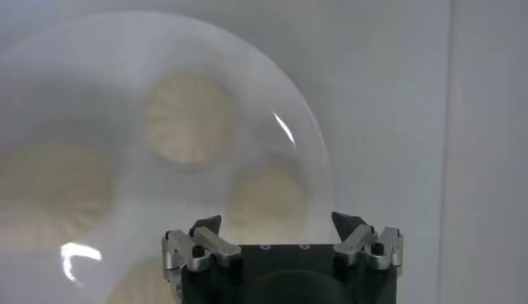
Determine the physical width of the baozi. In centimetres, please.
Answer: The breadth of the baozi is about 8.1 cm.
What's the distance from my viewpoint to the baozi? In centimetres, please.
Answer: The range from the camera to the baozi is 25.2 cm.
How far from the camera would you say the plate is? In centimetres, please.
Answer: Along the camera's viewing axis, the plate is 27.6 cm out.
